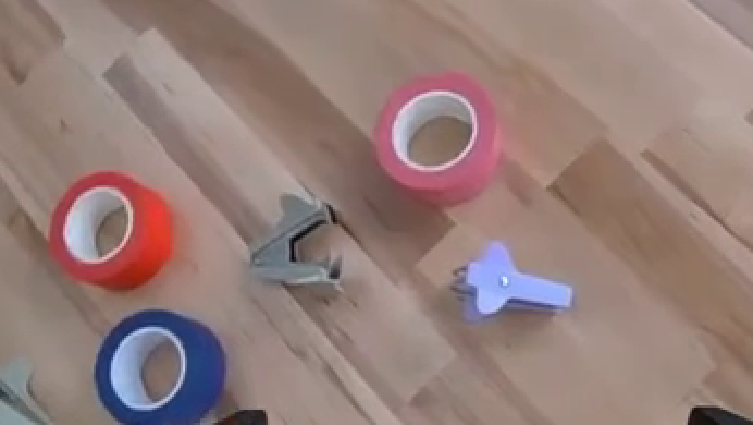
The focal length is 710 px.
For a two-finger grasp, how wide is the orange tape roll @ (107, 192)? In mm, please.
approx. 67 mm

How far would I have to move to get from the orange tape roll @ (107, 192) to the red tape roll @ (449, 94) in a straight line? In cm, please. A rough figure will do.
approx. 20 cm

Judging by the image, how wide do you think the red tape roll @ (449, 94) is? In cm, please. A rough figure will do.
approx. 6 cm

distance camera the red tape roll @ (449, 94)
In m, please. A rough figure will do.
approx. 0.35 m

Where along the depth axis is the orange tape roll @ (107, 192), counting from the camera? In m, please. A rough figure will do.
approx. 0.39 m

